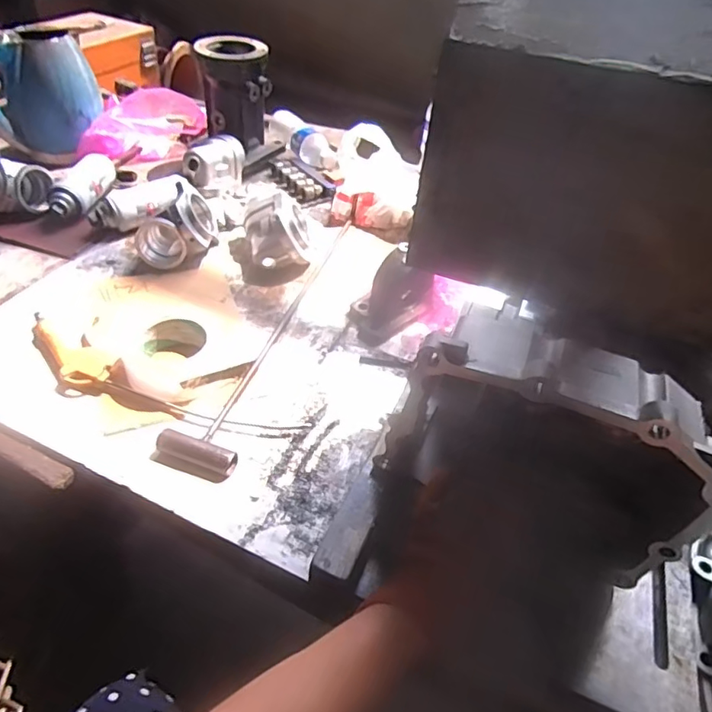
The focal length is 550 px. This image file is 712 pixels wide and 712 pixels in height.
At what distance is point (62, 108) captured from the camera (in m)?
0.973

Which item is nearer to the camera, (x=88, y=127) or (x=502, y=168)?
(x=502, y=168)

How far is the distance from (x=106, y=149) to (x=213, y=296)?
487 mm

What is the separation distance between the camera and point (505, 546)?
0.519 m

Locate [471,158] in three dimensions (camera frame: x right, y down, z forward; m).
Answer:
(0.048, -0.083, 0.229)

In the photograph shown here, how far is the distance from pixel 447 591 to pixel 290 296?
1.466ft

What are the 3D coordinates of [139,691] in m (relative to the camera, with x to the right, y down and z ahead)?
(-0.178, 0.275, 0.450)

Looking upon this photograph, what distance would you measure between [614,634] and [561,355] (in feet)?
0.803

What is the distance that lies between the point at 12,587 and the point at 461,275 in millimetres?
726

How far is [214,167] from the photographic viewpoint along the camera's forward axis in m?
0.906

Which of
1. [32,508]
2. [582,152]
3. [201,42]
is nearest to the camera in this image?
[582,152]

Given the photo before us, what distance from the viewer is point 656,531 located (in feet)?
1.559

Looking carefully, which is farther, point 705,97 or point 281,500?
point 281,500

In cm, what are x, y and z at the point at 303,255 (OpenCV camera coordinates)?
(-8.2, -15.5, 83.9)

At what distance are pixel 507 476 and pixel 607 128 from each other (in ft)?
1.261

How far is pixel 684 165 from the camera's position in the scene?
0.202m

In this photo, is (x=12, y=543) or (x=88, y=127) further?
(x=88, y=127)

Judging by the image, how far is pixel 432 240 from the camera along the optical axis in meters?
0.268

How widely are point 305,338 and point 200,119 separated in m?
0.661

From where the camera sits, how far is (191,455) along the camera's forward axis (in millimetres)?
556

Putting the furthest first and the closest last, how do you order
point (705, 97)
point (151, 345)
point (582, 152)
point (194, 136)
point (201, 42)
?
point (194, 136) > point (201, 42) > point (151, 345) > point (582, 152) > point (705, 97)

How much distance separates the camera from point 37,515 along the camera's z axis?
0.752 metres

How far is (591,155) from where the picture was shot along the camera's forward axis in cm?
21.2
